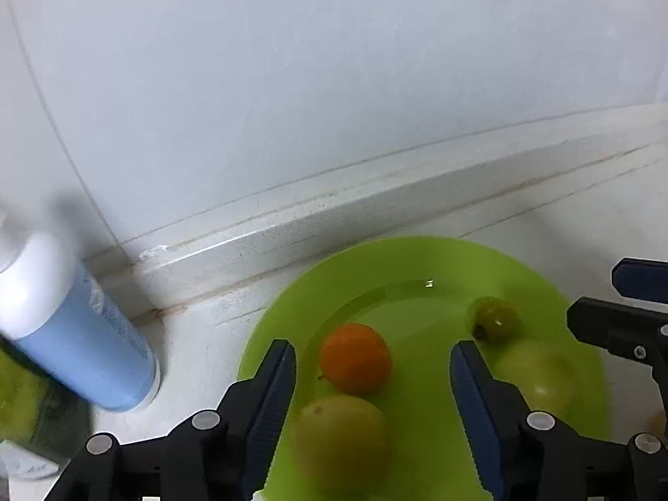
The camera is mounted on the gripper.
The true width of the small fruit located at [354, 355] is 0.04 m.
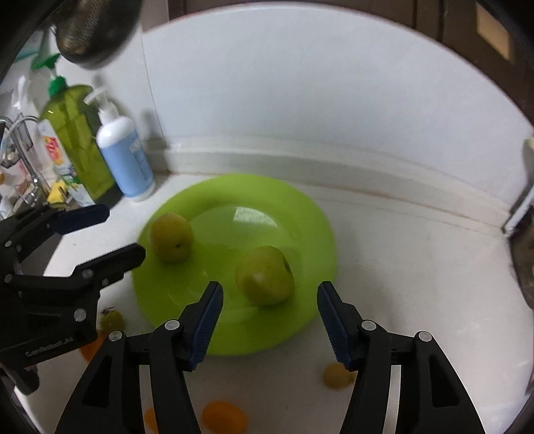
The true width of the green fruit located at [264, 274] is 0.05 m.
